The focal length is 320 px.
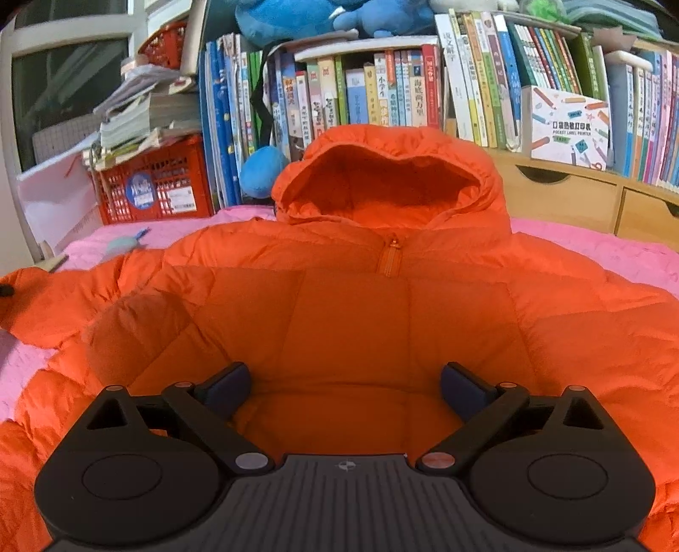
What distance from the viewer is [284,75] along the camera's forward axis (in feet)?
1.229

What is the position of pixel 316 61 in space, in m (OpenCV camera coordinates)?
(-0.042, -0.326, 0.360)

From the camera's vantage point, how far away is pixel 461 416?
0.354 feet

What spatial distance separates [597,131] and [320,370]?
0.418m

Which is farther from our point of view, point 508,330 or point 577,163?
point 577,163

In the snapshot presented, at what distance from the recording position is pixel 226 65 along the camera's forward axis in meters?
0.353

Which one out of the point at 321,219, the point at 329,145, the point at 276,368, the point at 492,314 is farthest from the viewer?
the point at 321,219

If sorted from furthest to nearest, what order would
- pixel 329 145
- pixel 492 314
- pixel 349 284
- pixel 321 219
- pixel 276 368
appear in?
pixel 321 219
pixel 329 145
pixel 349 284
pixel 492 314
pixel 276 368

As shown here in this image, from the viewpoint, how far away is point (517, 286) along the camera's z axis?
0.577ft

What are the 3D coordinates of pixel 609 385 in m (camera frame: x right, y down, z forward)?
(0.129, 0.045, 0.112)

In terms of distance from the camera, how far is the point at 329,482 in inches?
2.01

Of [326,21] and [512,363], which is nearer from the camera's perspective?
[512,363]

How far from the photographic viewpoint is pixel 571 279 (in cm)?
17.1

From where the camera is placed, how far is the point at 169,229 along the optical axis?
453 mm

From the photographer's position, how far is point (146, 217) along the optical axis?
0.522m

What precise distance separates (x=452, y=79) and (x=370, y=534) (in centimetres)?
47.9

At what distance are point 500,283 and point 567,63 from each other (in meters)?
0.391

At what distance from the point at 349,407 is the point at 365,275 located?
0.332 feet

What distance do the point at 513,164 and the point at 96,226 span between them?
812mm

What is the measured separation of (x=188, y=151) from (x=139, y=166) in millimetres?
143

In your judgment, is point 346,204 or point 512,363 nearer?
point 512,363

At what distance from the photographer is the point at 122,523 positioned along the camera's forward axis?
0.104 feet

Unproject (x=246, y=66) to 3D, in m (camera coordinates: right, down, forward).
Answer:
(-0.146, -0.330, 0.361)
